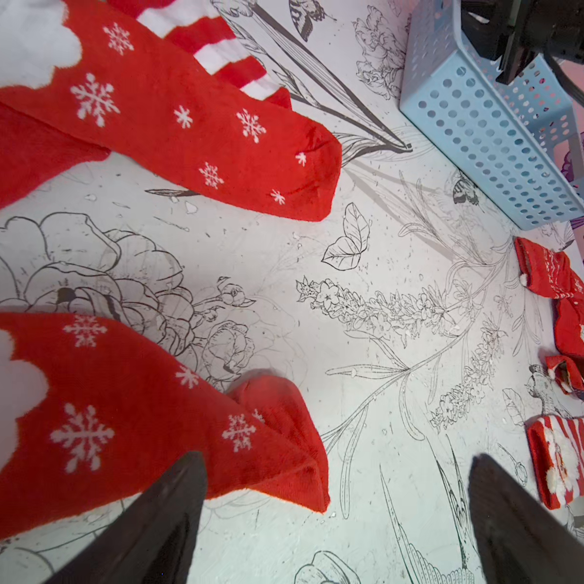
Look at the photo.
> The Santa-faced snowflake sock @ (54, 412) sideways from the fingers: how far? No need to be exact.
left: 11 cm
